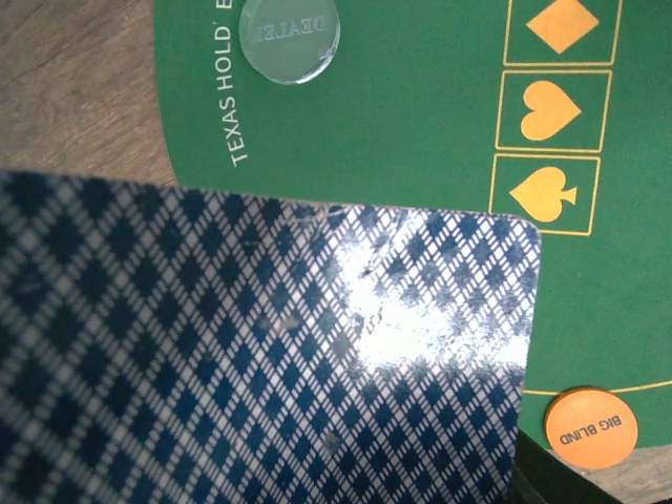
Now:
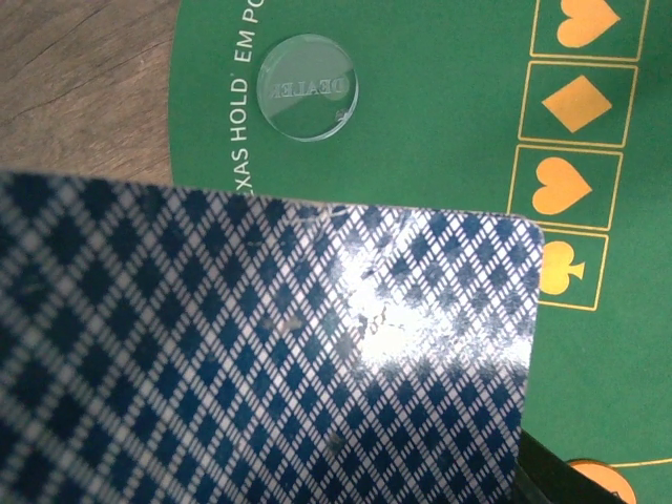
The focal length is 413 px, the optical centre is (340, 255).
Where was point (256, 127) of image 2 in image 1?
[242, 74]
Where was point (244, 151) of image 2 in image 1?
[231, 99]
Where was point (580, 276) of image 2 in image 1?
[572, 201]
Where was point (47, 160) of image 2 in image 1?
[42, 123]
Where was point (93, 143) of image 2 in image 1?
[85, 103]
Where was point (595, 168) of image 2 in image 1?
[584, 89]
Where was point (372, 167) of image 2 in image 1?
[358, 105]
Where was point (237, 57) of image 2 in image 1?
[219, 4]
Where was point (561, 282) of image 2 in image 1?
[553, 209]
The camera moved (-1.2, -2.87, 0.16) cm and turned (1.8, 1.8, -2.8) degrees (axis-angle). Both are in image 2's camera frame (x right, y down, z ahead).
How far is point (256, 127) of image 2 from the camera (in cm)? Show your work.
Match in image 1: (242, 74)
Lens distortion: small
Without the rotation = (242, 74) rotated by (-1.8, -1.8, 2.8) degrees = (238, 83)
Disparity in y = 83 - 127 = -44 px
Pixels from centre = 83 - 255 = -172 px
Depth = (focal length * move down - pixels from centre * move ahead) / disparity = (413 * (-2.87) - (-172) * 0.16) / (-44) = (-1185.31 - (-27.52)) / (-44) = -1157.79 / (-44) = 26.3 cm
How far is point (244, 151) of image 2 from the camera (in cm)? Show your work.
Match in image 1: (231, 99)
Lens distortion: small
Without the rotation = (231, 99) rotated by (-1.8, -1.8, 2.8) degrees = (226, 107)
Disparity in y = 107 - 151 = -44 px
Pixels from centre = 107 - 255 = -148 px
Depth = (focal length * move down - pixels from centre * move ahead) / disparity = (413 * (-2.87) - (-148) * 0.16) / (-44) = (-1185.31 - (-23.68)) / (-44) = -1161.63 / (-44) = 26.4 cm
